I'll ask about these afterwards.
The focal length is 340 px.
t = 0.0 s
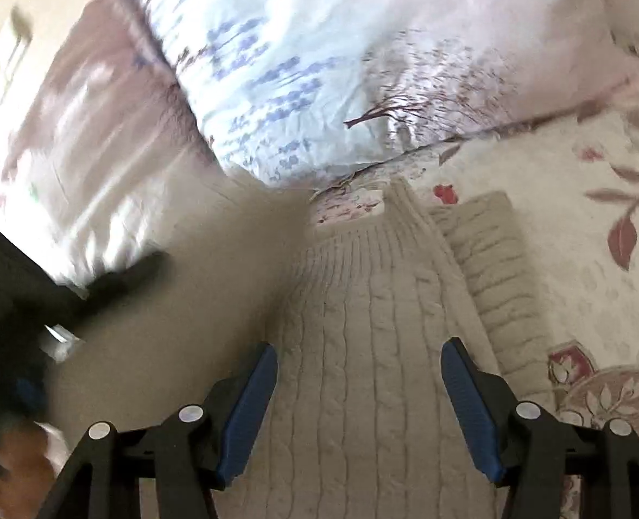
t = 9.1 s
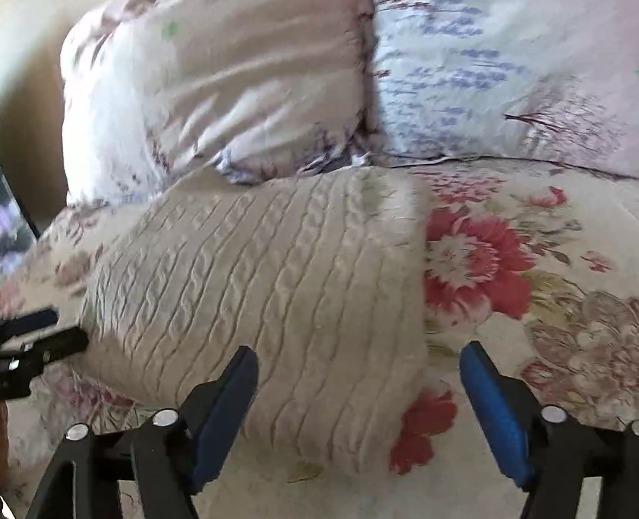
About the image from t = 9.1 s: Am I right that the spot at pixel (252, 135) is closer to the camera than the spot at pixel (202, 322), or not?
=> no
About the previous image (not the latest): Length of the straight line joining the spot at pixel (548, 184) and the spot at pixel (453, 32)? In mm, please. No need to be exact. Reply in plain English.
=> The spot at pixel (548, 184) and the spot at pixel (453, 32) sit about 122 mm from each other.
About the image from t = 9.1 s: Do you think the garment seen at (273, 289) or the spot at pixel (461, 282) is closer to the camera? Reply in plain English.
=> Between the garment seen at (273, 289) and the spot at pixel (461, 282), the one that comes first in depth is the garment seen at (273, 289).
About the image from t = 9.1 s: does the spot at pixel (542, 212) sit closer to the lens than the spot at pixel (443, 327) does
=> no
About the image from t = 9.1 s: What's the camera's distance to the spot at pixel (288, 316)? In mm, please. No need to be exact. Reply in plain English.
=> The camera's distance to the spot at pixel (288, 316) comes out to 162 mm.
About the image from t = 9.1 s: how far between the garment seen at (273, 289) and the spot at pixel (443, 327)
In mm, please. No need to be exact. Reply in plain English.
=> The 3D distance between the garment seen at (273, 289) and the spot at pixel (443, 327) comes to 99 mm.
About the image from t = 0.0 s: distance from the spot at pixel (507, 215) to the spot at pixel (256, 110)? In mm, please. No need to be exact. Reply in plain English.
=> The real-world distance between the spot at pixel (507, 215) and the spot at pixel (256, 110) is approximately 206 mm.
